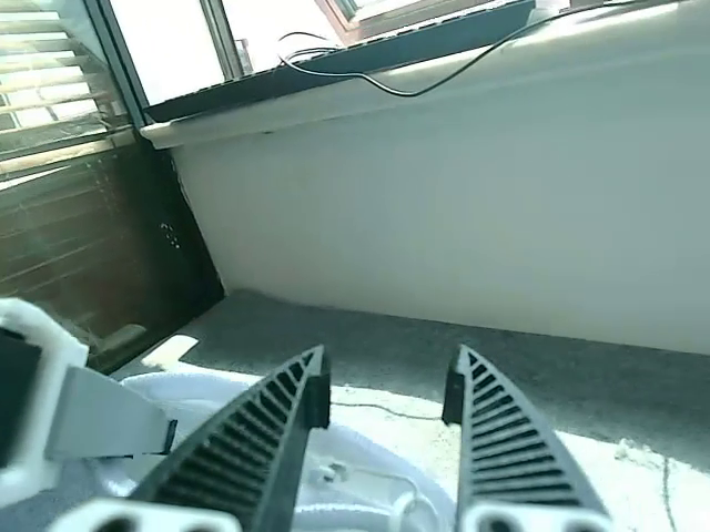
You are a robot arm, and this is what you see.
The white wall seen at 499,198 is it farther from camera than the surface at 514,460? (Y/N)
Y
